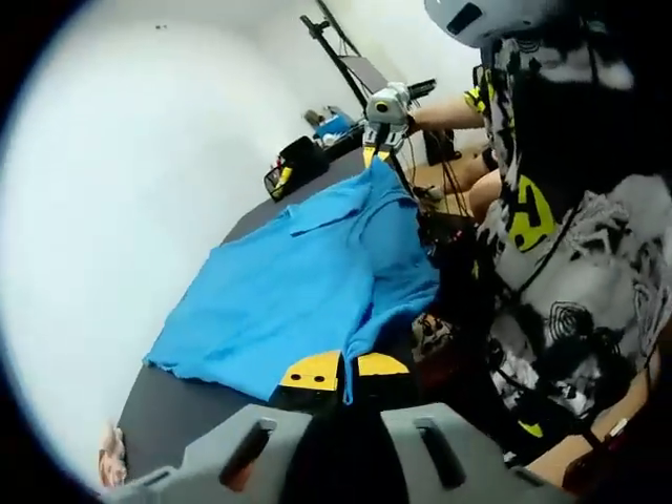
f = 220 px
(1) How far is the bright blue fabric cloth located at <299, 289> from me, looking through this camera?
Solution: 0.236 metres
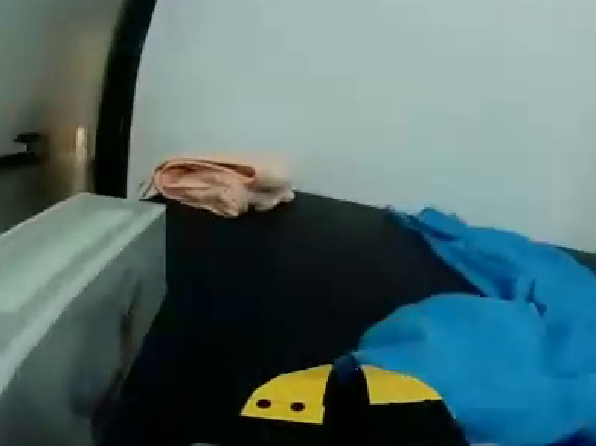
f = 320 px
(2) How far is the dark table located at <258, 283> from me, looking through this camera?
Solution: 0.251 metres
